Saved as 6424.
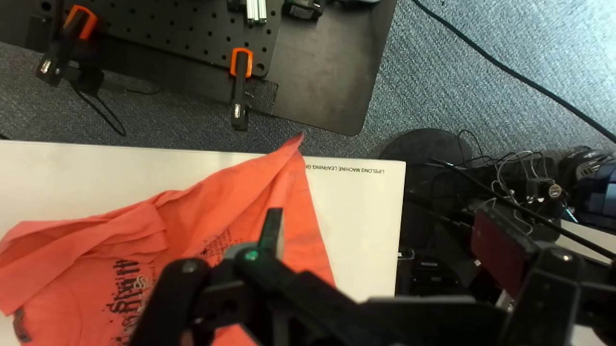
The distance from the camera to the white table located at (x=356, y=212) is sixty-one centimetres.
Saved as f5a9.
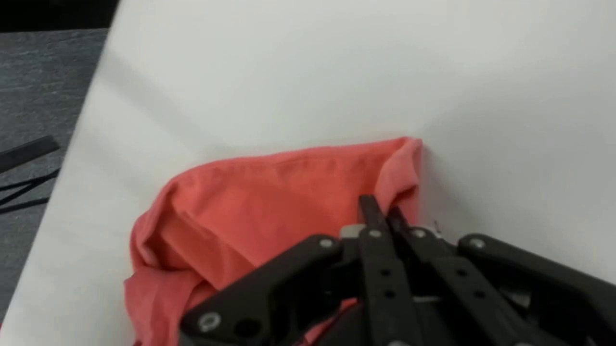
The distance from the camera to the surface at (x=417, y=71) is seventeen centimetres.
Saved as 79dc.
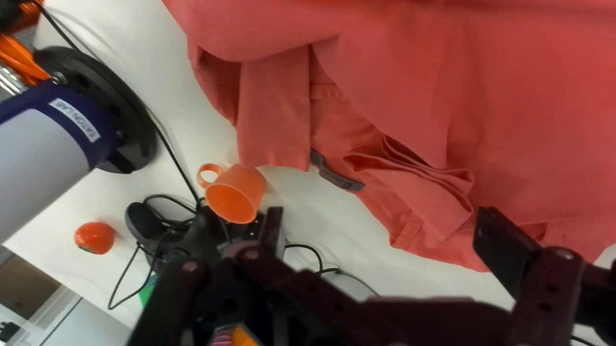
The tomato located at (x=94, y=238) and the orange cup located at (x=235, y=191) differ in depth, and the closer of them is the orange cup.
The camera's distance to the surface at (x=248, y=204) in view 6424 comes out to fifty-seven centimetres.
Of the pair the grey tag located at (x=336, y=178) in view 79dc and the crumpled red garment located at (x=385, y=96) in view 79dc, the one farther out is the grey tag.
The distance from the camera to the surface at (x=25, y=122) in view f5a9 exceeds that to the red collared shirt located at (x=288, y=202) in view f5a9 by one hundred centimetres.
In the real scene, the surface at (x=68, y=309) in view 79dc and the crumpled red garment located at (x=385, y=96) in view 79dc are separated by one hundred ten centimetres, point to point.
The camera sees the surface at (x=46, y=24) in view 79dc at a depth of thirty-four centimetres.
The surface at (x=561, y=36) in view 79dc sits twenty centimetres from the camera.
